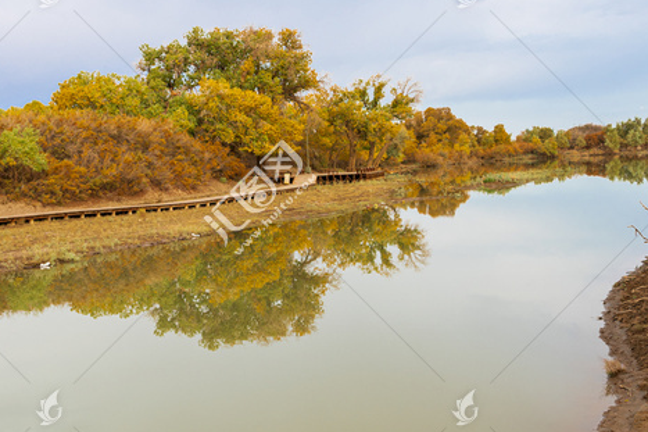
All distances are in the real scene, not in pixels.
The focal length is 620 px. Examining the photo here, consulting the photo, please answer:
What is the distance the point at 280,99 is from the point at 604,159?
5402cm

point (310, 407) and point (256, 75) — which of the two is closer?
point (310, 407)

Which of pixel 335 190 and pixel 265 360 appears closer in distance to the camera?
pixel 265 360

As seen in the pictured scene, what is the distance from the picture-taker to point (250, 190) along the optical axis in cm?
3685

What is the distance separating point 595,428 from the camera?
23.0ft

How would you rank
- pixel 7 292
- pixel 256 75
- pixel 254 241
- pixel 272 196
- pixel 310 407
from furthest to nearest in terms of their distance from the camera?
pixel 256 75, pixel 272 196, pixel 254 241, pixel 7 292, pixel 310 407

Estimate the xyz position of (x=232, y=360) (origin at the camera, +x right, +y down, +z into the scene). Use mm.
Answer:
(-1400, 2159, 9216)

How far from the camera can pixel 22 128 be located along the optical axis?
25254mm

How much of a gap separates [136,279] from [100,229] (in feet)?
25.3

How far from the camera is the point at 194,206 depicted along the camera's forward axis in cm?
2923

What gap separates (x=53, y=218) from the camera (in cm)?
2312

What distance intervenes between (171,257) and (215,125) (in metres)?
21.7

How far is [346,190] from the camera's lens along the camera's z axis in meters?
38.7

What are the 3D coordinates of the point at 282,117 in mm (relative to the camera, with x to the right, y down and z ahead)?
(-2970, -6773, 41985)

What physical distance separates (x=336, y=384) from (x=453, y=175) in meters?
50.1

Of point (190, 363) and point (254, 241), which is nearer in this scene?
point (190, 363)

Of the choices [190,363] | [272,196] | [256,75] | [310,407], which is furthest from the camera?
[256,75]

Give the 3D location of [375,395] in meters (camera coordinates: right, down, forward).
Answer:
(0.60, 2.19, 7.76)

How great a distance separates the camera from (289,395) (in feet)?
25.5

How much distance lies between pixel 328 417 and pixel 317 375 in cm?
138

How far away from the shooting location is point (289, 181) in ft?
138

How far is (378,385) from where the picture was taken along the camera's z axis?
26.5ft

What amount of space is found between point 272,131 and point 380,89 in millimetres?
12976
